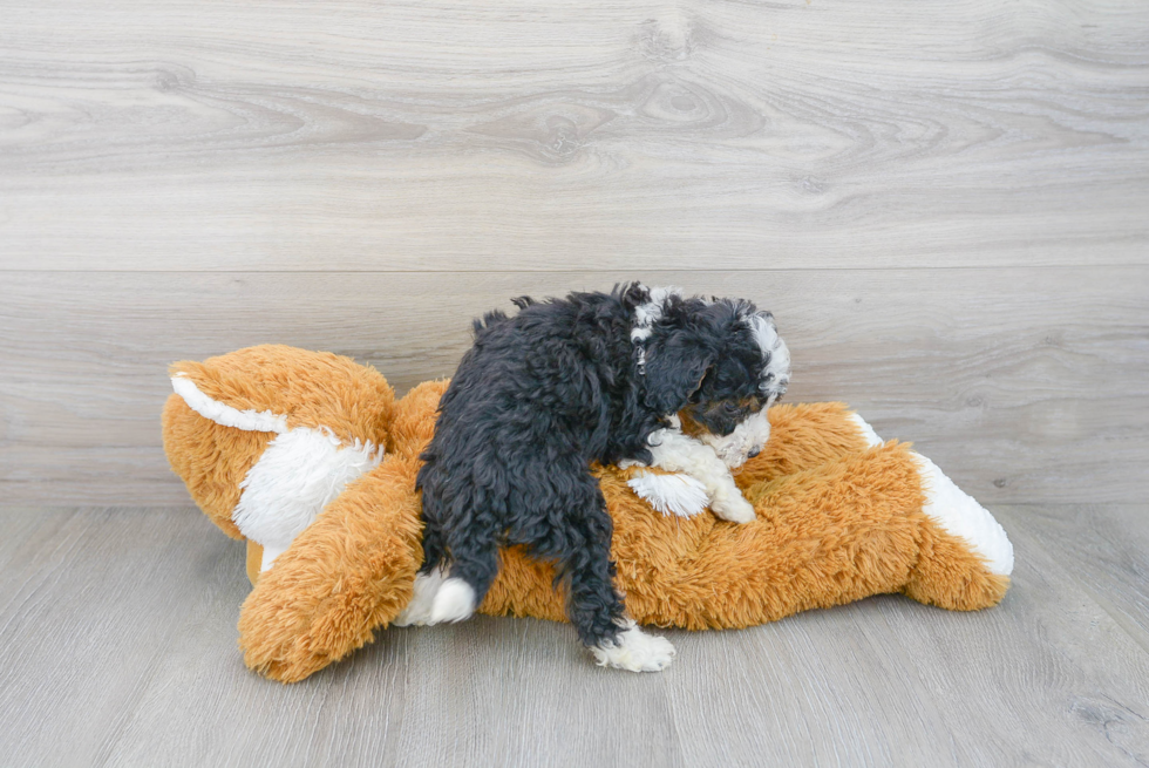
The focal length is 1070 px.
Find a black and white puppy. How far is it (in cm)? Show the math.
Location: (579, 421)
Opposite edges: (396, 622), (748, 301)
Apparent size = √((748 − 396)² + (622 − 301)²) = 476 px
Physical size ≈ 36.1 cm
Depth = focal length × physical size / apparent size = 1070 × 36.1 / 476 = 81.1 cm
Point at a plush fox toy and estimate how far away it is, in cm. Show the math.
Location: (667, 551)
Opposite edges: (175, 469), (1007, 551)
Apparent size = √((1007 − 175)² + (551 − 469)²) = 836 px
Physical size ≈ 69.2 cm
Depth = focal length × physical size / apparent size = 1070 × 69.2 / 836 = 88.6 cm
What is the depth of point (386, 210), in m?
1.00
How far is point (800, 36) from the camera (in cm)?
98.2
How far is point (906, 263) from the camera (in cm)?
104.1
